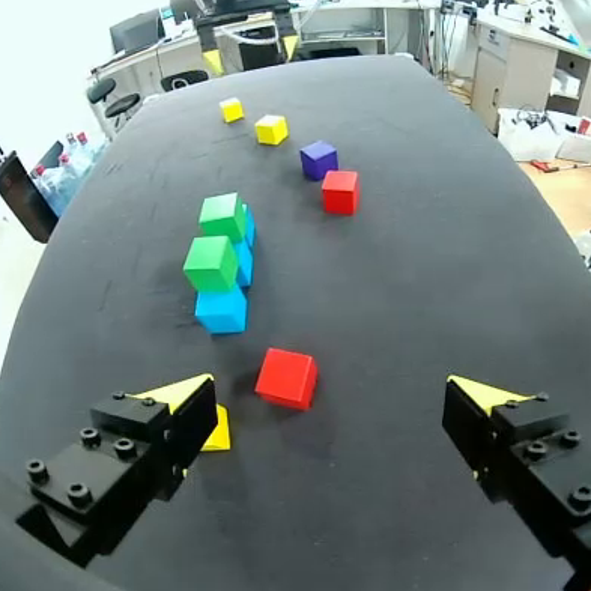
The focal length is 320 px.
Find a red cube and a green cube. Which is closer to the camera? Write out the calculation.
Red cube: at (289, 375), depth ~ 18.7 cm
Green cube: at (212, 259), depth ~ 21.0 cm
Comparison: 18.7 < 21.0
Closer: red cube
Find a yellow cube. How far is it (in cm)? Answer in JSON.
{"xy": [272, 127], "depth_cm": 38.3}
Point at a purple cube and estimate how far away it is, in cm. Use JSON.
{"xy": [319, 157], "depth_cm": 32.5}
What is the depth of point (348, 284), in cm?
25.9
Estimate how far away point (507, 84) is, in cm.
145.7
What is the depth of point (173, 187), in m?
0.375
